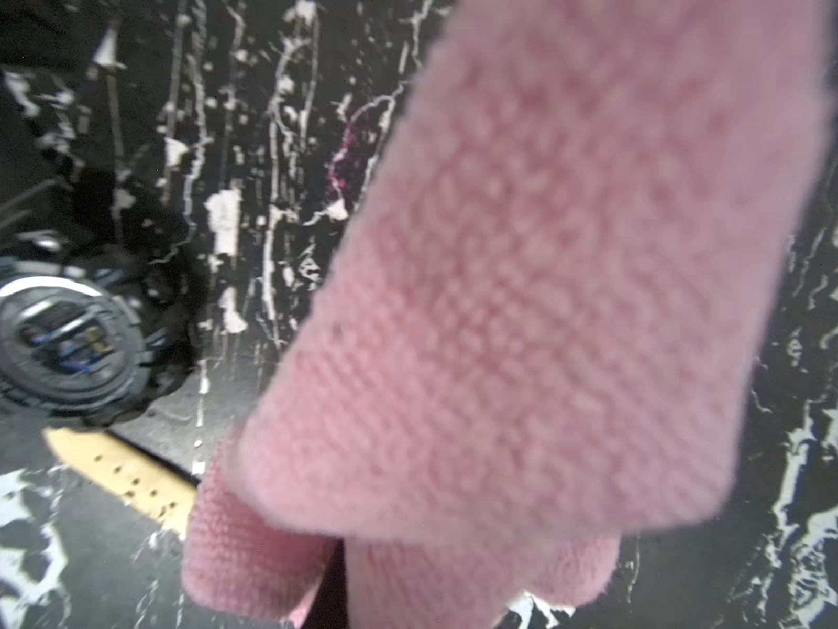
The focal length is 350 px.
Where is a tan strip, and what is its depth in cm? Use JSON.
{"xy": [98, 455], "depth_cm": 11.5}
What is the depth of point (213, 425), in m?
0.12
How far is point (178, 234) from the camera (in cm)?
11.5
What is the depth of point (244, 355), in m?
0.12
